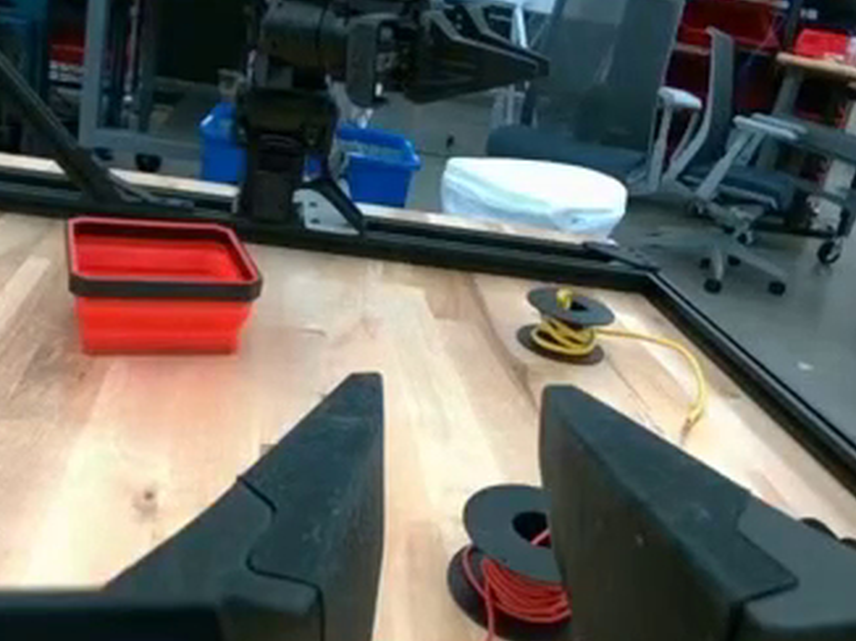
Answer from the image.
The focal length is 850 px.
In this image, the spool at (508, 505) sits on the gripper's right.
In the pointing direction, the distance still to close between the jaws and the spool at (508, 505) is 222 millimeters.
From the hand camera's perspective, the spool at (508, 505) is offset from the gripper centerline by 175 millimeters down.
